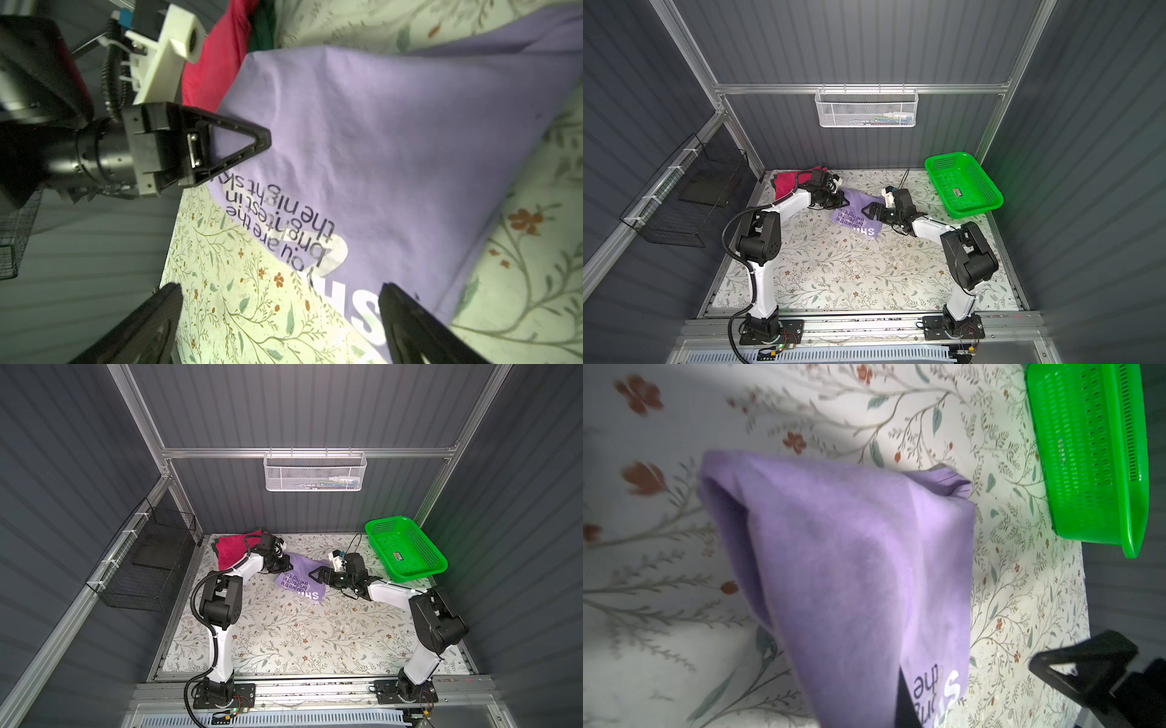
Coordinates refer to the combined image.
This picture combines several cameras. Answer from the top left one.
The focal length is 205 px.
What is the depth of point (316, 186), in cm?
17.8
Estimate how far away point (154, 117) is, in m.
0.148
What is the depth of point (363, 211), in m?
0.164
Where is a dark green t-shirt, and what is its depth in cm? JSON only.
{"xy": [264, 27], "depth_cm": 31.3}
